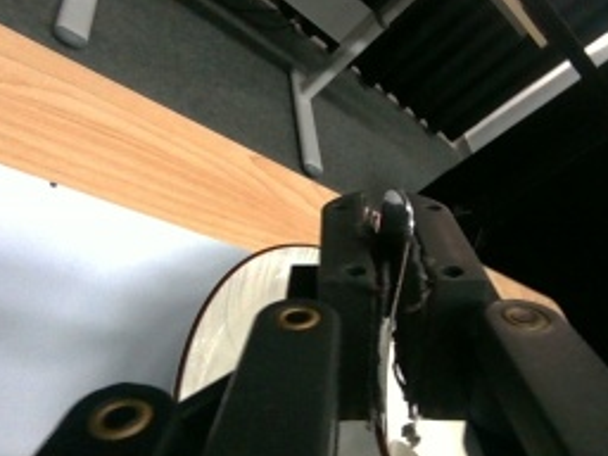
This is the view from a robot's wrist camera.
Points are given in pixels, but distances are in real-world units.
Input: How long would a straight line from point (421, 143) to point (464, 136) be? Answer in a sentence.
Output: The actual distance between point (421, 143) and point (464, 136) is close to 43.8 cm.
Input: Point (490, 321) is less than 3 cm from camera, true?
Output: nope
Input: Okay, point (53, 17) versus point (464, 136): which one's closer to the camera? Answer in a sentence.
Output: Of point (53, 17) and point (464, 136), the camera is closer to point (53, 17).
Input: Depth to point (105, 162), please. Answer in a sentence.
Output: In this image, the depth of point (105, 162) is roughly 24.3 cm.
